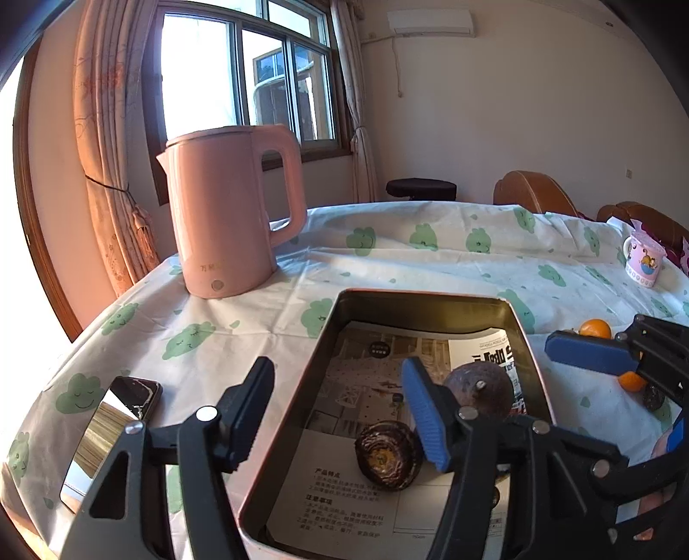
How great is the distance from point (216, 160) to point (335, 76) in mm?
2292

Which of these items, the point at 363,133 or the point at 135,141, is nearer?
the point at 135,141

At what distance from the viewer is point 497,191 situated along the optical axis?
1731 millimetres

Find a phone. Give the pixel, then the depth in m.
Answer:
[134,396], 0.171 m

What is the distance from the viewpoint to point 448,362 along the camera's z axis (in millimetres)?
200

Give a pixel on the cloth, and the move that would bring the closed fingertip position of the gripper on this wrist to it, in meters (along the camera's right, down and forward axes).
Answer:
[409, 259], offset (0.101, -0.084, 0.224)

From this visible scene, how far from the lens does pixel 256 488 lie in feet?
0.293

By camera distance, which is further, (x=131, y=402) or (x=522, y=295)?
(x=522, y=295)

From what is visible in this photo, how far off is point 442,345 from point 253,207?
0.882 ft

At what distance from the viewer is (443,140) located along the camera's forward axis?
1.992 m

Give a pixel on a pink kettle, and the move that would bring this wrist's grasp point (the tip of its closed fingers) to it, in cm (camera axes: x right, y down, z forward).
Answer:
[228, 211], offset (-13.0, -13.5, 15.7)

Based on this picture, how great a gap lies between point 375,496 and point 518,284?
12.15 inches

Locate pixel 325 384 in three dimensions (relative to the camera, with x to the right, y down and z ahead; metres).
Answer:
(-0.009, 0.069, 0.194)

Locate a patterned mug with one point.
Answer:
(644,259)

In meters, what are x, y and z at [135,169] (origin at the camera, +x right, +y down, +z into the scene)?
(-0.708, -0.441, 0.645)

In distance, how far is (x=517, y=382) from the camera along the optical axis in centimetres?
15.4

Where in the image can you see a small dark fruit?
[655, 396]

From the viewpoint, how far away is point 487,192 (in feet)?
6.741

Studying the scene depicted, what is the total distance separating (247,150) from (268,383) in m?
0.282

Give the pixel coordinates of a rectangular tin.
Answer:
(327,340)

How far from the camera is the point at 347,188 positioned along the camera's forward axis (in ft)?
7.141

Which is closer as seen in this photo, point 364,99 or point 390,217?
point 390,217

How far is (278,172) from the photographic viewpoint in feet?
4.557
